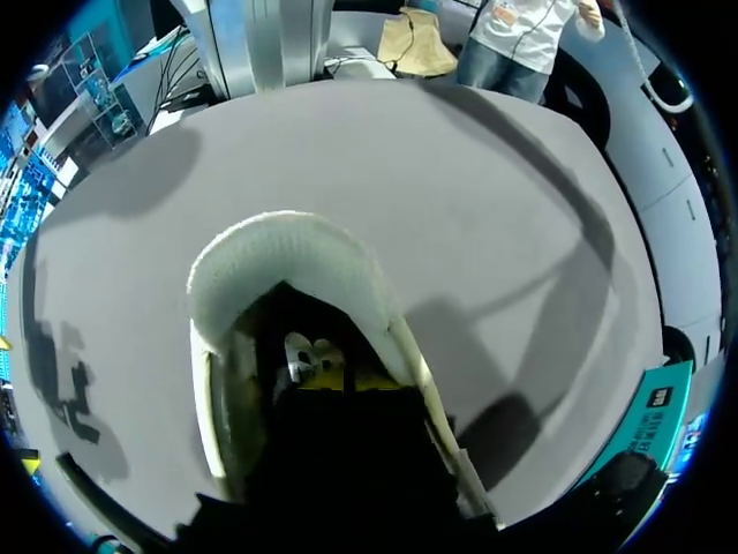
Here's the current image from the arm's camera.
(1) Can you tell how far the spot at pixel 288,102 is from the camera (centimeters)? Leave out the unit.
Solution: 22.1
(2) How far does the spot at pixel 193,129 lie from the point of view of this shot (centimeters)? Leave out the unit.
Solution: 19.6
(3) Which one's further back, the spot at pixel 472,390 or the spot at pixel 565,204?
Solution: spot at pixel 565,204
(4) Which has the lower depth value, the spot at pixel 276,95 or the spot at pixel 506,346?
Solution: spot at pixel 506,346
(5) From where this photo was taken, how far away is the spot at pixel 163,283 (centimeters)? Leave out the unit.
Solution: 14.8
